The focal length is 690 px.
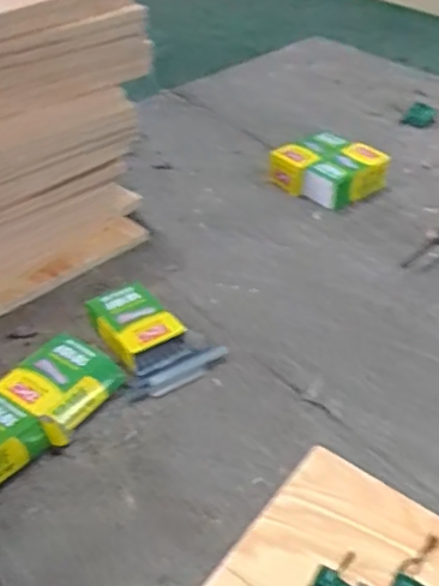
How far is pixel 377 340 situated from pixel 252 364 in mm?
151

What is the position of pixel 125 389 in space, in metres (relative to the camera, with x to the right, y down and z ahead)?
(-0.105, 0.107, 0.756)

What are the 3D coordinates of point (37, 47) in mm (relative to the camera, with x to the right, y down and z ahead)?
(-204, -275, 758)

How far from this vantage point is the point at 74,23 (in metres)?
0.779

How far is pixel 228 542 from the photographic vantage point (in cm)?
62.6

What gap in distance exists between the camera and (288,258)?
96.3cm

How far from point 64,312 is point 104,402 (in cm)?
17.7

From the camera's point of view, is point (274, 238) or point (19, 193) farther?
point (274, 238)

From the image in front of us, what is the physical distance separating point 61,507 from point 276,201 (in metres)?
0.598

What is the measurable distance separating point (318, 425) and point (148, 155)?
0.603m

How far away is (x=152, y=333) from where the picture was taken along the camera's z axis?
0.791 meters

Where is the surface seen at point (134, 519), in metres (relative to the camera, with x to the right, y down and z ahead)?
(-0.081, 0.214, 0.645)

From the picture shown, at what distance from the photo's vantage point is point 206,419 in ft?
2.421

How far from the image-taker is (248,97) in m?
1.398

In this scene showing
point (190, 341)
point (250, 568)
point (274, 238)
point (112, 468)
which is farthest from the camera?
point (274, 238)

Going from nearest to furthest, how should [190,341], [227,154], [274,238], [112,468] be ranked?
1. [112,468]
2. [190,341]
3. [274,238]
4. [227,154]

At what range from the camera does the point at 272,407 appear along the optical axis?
753 mm

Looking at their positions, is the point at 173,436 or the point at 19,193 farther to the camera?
the point at 19,193

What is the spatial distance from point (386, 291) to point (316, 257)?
11.2cm

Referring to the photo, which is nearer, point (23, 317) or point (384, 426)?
point (384, 426)

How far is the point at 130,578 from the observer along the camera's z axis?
1.973ft

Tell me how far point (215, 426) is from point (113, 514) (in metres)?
0.144

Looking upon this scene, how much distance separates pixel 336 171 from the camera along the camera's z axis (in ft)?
3.451
